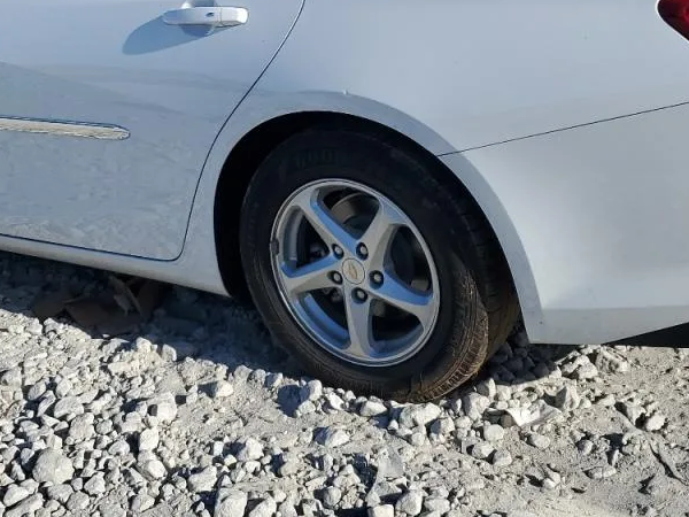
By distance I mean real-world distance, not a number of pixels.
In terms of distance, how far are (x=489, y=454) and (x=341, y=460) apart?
364 mm

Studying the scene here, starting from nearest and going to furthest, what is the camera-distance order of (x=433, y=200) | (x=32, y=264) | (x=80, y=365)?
1. (x=433, y=200)
2. (x=80, y=365)
3. (x=32, y=264)

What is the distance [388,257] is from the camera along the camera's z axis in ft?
10.2

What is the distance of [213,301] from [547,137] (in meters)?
1.63

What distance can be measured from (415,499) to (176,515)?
22.0 inches

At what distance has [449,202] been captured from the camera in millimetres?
2858

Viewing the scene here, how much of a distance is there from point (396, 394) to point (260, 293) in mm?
461

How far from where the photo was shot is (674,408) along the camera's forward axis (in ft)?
10.5

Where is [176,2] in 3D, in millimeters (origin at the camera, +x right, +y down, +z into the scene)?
(-442, -671, 3160)

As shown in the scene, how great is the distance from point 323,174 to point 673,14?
0.95m

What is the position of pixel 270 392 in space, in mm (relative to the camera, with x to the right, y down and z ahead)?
(-205, 366, 3393)

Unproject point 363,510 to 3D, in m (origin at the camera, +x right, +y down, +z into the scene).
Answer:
(0.04, 0.58, 2.86)

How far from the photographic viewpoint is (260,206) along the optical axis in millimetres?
3199

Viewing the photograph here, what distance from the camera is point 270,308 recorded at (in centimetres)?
333

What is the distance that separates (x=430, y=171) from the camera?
287 cm

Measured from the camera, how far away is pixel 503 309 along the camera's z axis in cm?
298

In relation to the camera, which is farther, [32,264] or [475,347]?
[32,264]

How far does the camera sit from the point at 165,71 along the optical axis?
10.4ft

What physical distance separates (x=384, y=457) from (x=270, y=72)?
0.99m

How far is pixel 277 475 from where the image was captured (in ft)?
9.93

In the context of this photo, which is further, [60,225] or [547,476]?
[60,225]

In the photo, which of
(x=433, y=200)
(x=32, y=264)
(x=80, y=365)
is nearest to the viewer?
(x=433, y=200)

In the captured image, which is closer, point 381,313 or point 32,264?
point 381,313
